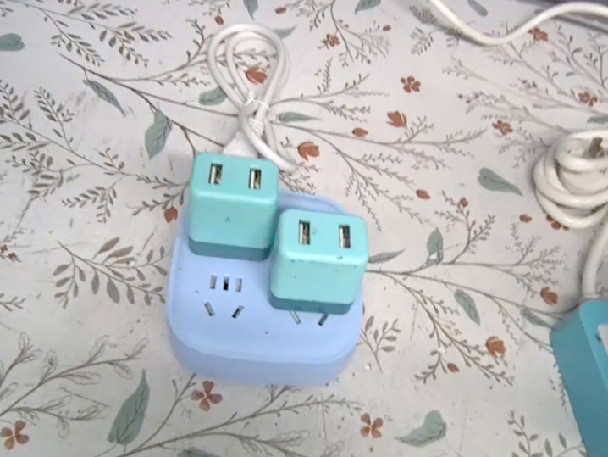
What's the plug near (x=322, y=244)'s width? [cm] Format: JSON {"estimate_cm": 4.1}
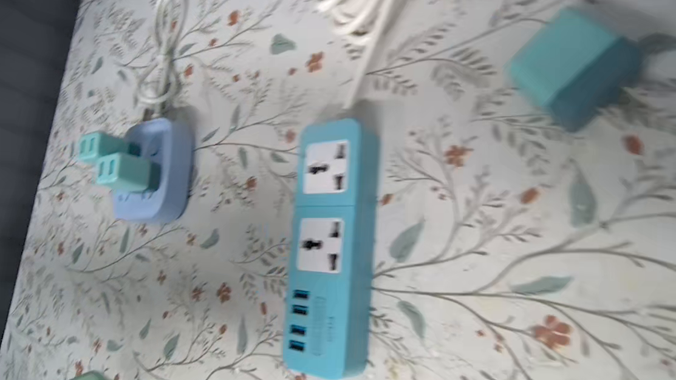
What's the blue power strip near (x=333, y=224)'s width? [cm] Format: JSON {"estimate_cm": 5.5}
